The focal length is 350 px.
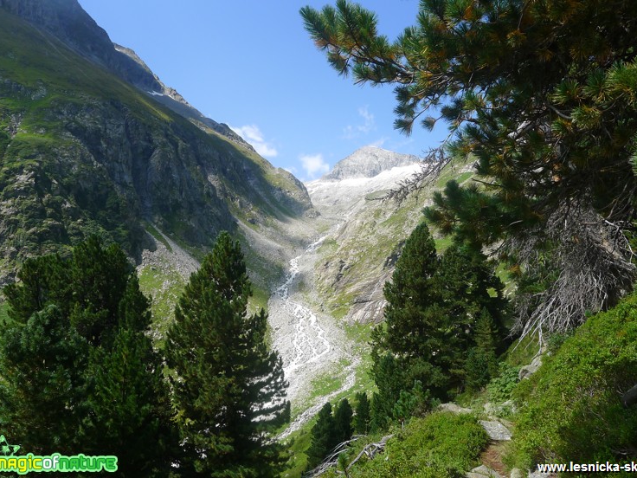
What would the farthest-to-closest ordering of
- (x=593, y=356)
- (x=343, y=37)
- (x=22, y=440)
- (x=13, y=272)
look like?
(x=13, y=272)
(x=22, y=440)
(x=593, y=356)
(x=343, y=37)

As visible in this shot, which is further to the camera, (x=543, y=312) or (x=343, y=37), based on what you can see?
(x=543, y=312)

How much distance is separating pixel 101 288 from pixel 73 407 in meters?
13.8

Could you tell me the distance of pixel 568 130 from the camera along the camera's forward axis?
18.0ft

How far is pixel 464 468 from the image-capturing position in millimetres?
8428

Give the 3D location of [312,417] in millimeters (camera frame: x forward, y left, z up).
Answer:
(41118, 650, -21167)

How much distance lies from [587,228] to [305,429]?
3673 centimetres

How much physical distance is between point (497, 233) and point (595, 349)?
5.05 metres

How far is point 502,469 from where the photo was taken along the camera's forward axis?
851 centimetres

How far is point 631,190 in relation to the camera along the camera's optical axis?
6.71 meters

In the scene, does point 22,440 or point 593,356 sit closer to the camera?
point 593,356

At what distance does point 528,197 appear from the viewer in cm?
660

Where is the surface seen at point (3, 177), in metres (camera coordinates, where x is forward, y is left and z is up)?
(77.42, 69.97, 13.50)

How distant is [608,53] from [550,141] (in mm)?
1475

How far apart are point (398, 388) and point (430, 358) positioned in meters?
3.07

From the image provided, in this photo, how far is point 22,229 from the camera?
241 ft

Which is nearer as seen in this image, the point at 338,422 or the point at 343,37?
the point at 343,37

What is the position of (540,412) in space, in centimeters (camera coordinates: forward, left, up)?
(871, -558, -437)

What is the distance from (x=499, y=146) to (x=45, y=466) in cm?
1638

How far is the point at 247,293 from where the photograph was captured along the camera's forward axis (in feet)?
67.7

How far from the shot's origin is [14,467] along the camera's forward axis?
11115mm

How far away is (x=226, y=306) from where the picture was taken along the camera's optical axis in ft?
60.6

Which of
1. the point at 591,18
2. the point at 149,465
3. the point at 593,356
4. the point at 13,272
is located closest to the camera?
the point at 591,18
